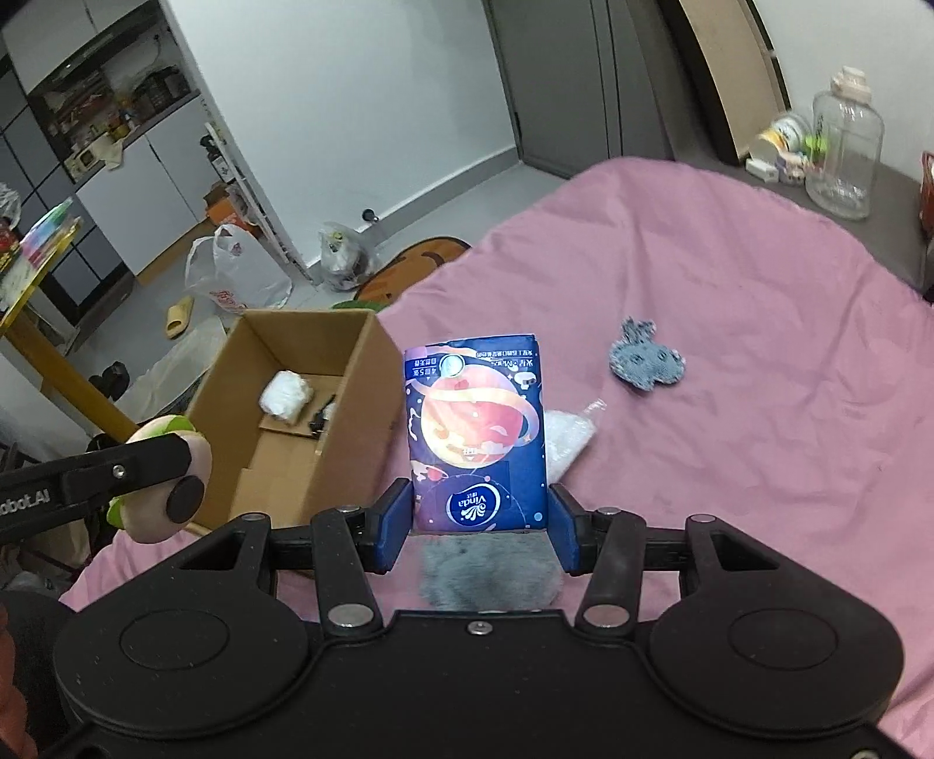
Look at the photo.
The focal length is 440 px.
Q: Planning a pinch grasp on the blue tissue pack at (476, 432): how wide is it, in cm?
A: 4.3 centimeters.
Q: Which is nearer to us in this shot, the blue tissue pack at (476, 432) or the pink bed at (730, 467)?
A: The blue tissue pack.
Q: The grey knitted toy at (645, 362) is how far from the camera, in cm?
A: 32.0 centimeters.
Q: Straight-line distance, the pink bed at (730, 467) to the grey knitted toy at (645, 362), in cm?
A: 10.4 centimeters.
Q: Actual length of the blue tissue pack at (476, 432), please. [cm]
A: 6.2 centimeters.
